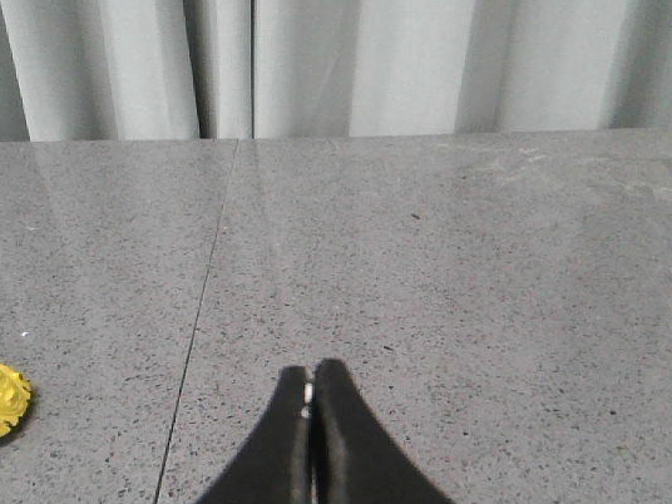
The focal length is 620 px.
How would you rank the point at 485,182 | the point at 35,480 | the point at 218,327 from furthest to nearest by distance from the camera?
the point at 485,182, the point at 218,327, the point at 35,480

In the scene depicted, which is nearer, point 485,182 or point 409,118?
point 485,182

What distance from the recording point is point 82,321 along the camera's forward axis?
40.4 cm

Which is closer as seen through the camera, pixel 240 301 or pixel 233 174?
pixel 240 301

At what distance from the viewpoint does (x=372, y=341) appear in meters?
0.390

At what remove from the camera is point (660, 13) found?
26.41 inches

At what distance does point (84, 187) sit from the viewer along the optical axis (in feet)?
1.882

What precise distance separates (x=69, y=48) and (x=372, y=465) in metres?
0.680

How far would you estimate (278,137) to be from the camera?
68.7cm

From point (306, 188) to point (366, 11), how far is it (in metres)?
0.215

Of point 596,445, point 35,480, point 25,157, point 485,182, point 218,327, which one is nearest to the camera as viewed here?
point 35,480

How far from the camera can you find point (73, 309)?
0.415 meters

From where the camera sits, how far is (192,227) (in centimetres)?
51.1

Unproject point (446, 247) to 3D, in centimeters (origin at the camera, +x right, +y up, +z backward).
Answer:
(8.7, 0.4, -48.8)

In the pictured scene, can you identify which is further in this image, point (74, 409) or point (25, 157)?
point (25, 157)

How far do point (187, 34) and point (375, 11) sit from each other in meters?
0.197

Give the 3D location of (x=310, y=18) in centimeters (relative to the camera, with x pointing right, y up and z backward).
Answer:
(-2.7, 24.1, -63.5)

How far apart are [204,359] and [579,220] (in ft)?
1.095

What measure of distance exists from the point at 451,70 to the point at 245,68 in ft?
0.726

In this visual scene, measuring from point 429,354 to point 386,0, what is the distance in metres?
0.412

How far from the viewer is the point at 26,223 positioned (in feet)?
1.690

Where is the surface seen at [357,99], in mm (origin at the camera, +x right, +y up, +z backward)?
(25, 174, -703)

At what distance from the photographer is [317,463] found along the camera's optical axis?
3.62 inches
